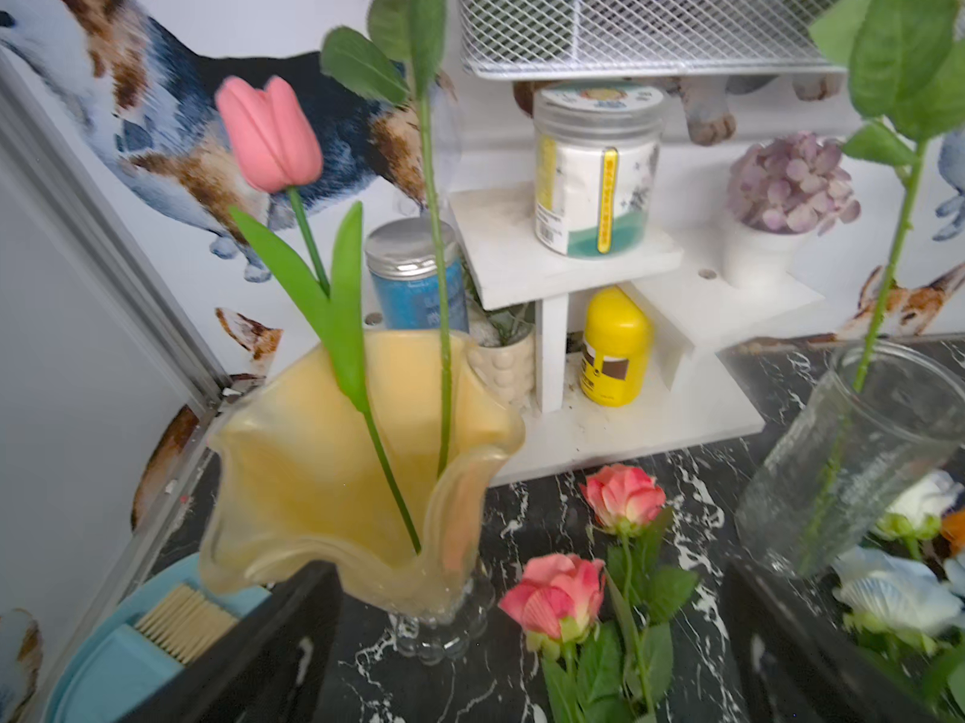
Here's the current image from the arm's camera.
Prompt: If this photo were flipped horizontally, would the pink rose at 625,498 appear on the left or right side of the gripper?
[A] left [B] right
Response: [A]

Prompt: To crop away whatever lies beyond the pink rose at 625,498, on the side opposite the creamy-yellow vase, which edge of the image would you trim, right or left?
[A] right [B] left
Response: [A]

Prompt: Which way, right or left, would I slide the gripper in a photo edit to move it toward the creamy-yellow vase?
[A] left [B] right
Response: [A]

